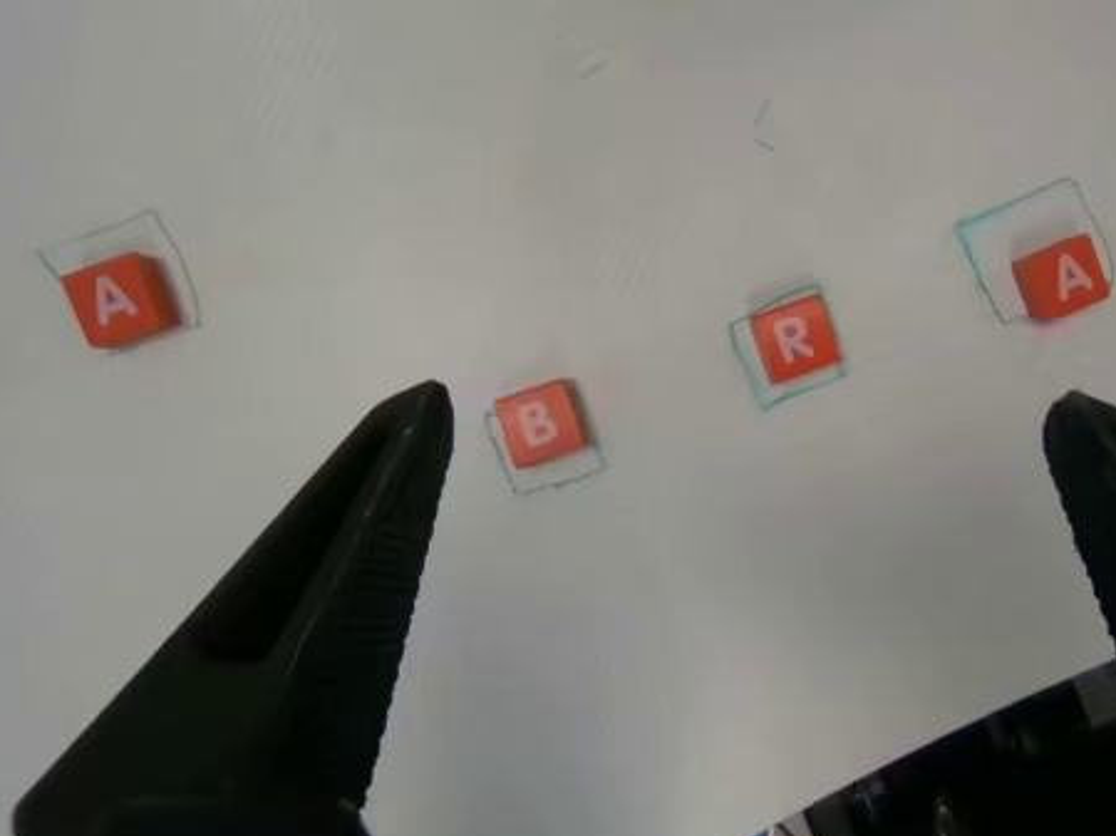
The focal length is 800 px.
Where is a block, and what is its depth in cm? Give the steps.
Location: (117, 289)
Opposite edges: (107, 262), (136, 341)
Size in the image = √((136 − 107)² + (341 − 262)²) = 84 px
True size ≈ 3.2 cm
Depth = focal length × true size / size in the image = 800 × 3.2 / 84 = 30.5 cm
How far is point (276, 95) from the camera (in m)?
0.322
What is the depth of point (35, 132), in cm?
31.8
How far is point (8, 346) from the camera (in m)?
0.322
